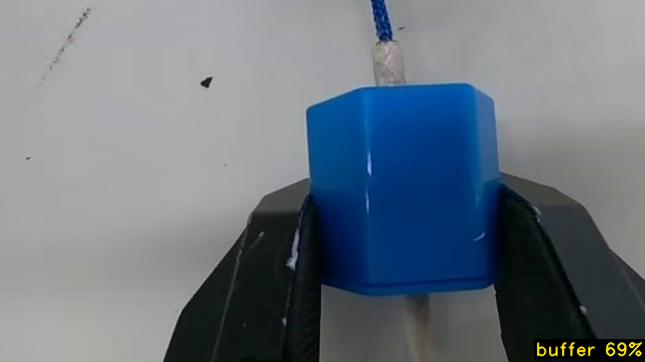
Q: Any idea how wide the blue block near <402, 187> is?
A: Roughly 3.0 cm.
